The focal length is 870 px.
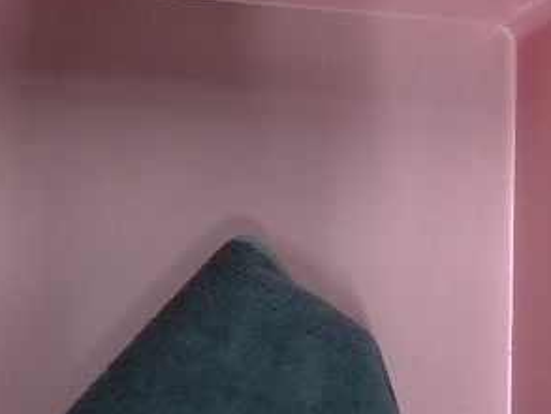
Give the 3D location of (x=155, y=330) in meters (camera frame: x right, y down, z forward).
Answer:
(-0.046, 0.047, 0.337)

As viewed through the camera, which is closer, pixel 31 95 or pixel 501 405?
pixel 31 95

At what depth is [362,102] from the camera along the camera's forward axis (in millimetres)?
370

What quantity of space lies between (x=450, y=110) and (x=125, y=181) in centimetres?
14.1

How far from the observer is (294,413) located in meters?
0.330

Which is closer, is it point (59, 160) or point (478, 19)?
point (59, 160)

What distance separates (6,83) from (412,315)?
19.2 centimetres

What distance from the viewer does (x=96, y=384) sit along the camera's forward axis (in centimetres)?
33.4

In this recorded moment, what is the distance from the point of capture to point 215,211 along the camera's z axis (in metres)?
0.359

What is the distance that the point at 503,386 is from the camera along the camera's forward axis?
37.3 centimetres

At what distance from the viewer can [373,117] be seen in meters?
0.370

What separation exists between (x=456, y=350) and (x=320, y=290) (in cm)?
6.1

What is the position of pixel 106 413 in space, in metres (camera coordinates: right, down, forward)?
(-0.062, 0.075, 0.323)

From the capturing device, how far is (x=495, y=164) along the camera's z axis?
1.238ft

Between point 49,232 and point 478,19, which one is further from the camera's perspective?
point 478,19

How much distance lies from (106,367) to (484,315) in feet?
0.513

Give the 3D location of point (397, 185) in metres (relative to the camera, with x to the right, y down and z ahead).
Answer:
(0.051, -0.009, 0.370)

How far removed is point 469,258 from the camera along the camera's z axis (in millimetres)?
374

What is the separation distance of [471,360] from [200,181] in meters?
0.133

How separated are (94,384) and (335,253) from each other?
0.110 metres

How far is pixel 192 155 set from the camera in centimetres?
35.8
